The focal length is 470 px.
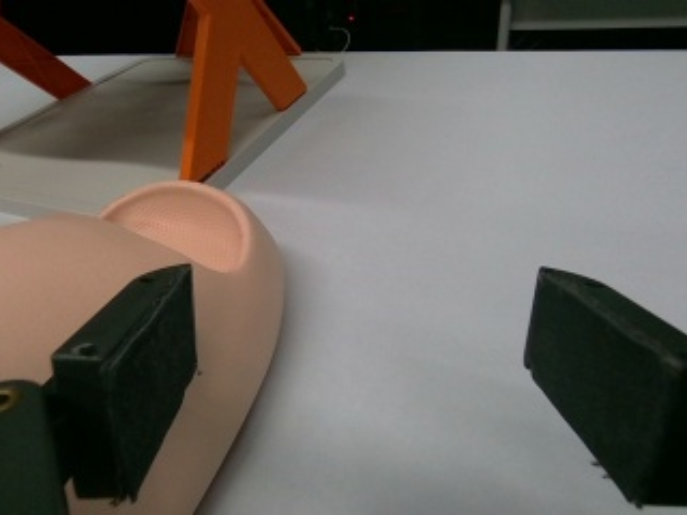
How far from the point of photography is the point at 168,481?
9.6 cm

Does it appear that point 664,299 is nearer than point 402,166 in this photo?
Yes

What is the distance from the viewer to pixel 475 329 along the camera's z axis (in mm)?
176

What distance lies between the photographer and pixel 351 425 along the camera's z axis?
0.494ft

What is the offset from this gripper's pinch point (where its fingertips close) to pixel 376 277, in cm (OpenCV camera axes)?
(1.2, 0.2, 9.0)

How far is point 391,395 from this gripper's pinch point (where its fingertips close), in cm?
6.2

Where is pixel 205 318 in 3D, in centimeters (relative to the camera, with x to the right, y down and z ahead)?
(-4.2, 1.9, 13.9)

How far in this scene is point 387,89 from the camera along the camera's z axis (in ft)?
1.20

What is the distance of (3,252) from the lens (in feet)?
0.38

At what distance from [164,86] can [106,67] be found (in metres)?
0.17

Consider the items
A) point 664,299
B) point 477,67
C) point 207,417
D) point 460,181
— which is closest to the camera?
point 207,417

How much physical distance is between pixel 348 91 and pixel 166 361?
32.9 cm

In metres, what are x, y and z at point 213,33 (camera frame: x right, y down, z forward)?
(-0.068, -0.118, 0.240)

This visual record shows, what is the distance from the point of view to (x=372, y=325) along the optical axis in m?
0.18

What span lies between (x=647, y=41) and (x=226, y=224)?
2205 mm

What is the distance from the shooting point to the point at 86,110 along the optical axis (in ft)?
1.25

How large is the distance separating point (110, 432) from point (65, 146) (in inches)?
13.14

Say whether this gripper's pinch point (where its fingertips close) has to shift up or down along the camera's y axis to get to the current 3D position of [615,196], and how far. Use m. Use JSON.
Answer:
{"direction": "up", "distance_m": 0.036}

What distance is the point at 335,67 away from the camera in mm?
384

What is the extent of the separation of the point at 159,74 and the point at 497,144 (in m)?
0.32

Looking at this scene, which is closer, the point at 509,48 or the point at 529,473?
the point at 529,473

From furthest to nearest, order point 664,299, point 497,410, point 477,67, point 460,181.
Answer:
1. point 477,67
2. point 460,181
3. point 664,299
4. point 497,410

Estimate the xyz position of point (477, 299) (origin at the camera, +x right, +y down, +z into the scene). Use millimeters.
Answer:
(53, 17, 187)

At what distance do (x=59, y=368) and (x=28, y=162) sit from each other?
0.33 meters

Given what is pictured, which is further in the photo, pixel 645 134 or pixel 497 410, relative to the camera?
pixel 645 134

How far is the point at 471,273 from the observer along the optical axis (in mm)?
199

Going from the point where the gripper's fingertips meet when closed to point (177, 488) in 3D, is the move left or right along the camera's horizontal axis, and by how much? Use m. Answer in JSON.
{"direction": "left", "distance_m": 0.039}
